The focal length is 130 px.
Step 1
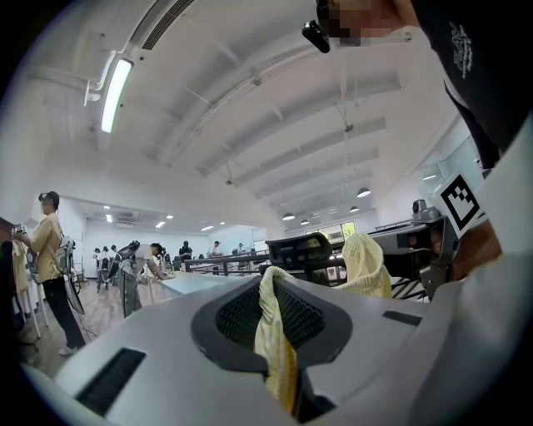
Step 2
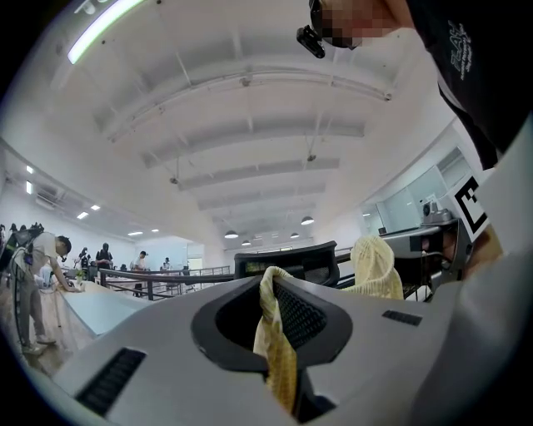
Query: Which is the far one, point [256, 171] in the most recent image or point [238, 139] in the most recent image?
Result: point [256, 171] in the most recent image
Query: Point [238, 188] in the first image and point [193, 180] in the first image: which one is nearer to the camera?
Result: point [193, 180] in the first image
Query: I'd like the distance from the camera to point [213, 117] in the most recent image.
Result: around 2.03 m
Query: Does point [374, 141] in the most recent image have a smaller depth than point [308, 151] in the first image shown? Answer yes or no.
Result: yes
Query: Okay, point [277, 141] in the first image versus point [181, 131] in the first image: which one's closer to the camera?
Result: point [181, 131] in the first image
